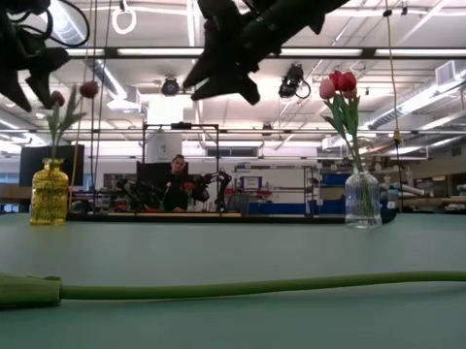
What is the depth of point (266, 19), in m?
0.433
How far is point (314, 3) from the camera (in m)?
0.436
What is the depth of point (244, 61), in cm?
48.0
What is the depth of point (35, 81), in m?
0.542
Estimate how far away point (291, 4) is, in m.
0.432
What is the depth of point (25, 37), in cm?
55.1
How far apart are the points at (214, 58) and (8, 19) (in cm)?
35.6
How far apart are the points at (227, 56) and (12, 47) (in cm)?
36.8
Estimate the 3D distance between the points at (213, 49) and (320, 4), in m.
0.175
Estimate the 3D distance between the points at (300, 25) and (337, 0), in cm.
6.9
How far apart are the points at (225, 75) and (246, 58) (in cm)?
3.8
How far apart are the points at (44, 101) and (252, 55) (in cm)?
38.9
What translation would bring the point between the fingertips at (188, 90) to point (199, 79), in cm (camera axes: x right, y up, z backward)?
1.6, 1.0, 2.3
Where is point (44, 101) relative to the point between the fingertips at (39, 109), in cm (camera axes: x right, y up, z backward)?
2.4, 0.8, 2.8
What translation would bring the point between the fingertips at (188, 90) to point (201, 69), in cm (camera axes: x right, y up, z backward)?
1.9, 2.2, 2.8
